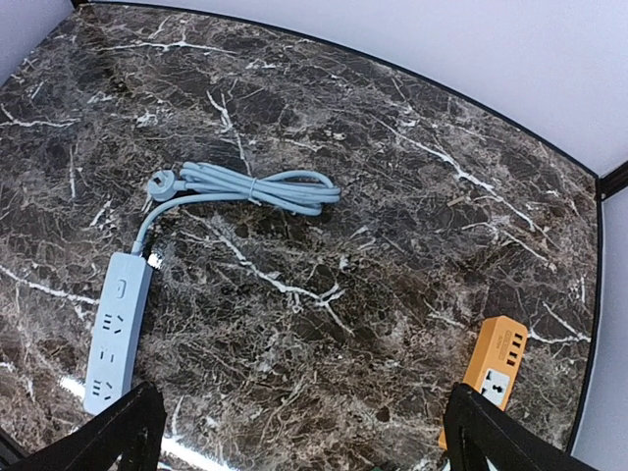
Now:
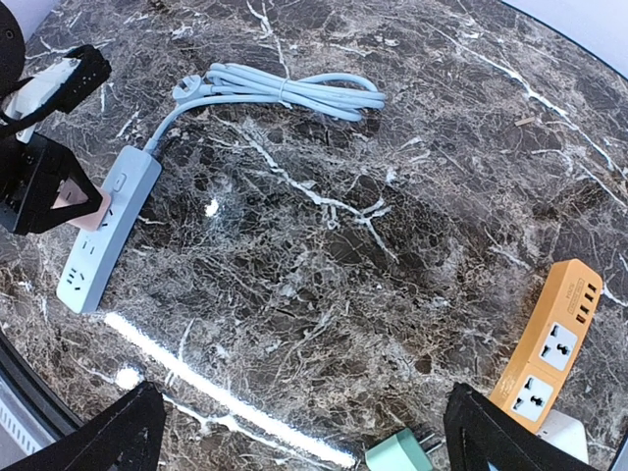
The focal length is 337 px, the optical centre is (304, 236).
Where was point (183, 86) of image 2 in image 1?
[158, 181]
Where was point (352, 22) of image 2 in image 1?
[304, 116]
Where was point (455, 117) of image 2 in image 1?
[396, 205]
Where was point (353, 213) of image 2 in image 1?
[314, 298]
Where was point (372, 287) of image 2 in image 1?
[334, 358]
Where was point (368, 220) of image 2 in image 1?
[326, 303]
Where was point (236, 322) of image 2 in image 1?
[222, 396]
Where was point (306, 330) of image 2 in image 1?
[283, 397]
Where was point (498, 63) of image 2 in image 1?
[433, 148]
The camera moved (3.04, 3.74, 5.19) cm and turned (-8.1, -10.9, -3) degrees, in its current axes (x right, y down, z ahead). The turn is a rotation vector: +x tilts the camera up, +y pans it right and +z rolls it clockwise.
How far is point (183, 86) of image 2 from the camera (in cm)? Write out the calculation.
Same point in image 1: (158, 181)
Lens distortion: too large to triangulate
Depth ~ 31.0 cm
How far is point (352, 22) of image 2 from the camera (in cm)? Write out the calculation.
Same point in image 1: (304, 116)
Lens distortion: too large to triangulate
Depth ~ 33.5 cm
